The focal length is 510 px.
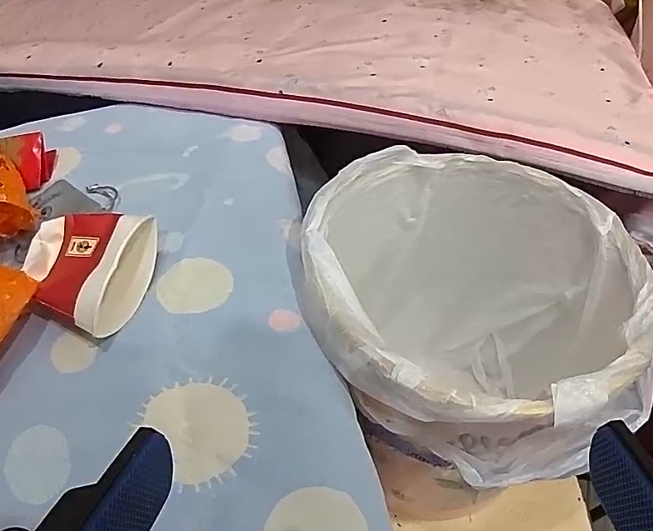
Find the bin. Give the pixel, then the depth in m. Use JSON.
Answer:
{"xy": [476, 305], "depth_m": 0.500}

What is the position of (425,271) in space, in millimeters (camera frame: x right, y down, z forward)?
(93, 5, 483)

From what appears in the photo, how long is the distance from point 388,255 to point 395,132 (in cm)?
11.3

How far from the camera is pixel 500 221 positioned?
0.436 meters

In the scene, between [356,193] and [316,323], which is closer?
[316,323]

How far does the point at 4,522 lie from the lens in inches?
8.39

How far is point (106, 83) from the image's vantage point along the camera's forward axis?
529 mm

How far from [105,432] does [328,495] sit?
12.7 centimetres

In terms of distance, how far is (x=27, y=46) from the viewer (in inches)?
23.14

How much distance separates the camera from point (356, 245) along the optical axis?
0.405 m

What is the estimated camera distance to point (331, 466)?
9.64 inches

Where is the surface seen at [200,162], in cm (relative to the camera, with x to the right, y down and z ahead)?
(-11.2, -9.0, 44.0)

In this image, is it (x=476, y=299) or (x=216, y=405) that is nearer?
(x=216, y=405)

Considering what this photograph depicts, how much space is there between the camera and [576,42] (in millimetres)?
640

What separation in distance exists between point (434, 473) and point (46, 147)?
484 mm

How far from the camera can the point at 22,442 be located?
249 millimetres

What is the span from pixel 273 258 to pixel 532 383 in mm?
281

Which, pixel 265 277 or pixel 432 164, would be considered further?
pixel 432 164
